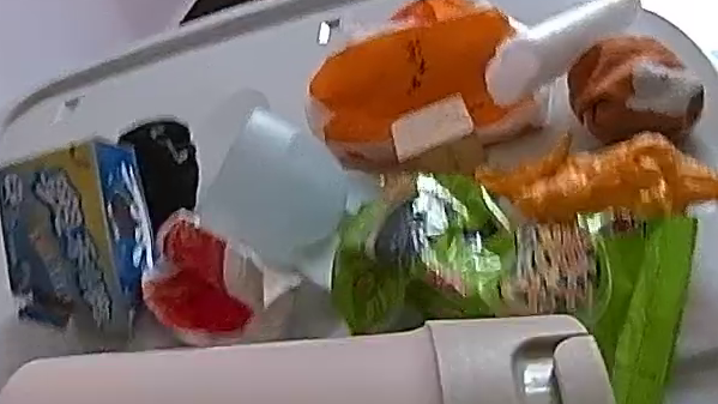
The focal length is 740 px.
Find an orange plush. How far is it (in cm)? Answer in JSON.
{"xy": [417, 70], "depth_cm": 34.4}
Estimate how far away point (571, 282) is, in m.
0.202
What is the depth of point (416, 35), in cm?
34.4
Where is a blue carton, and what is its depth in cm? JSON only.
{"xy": [76, 237], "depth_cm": 30.2}
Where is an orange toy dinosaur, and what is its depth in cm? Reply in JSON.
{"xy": [645, 178], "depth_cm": 23.0}
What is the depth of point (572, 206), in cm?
24.2
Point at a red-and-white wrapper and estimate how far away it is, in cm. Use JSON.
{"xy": [207, 285], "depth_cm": 28.1}
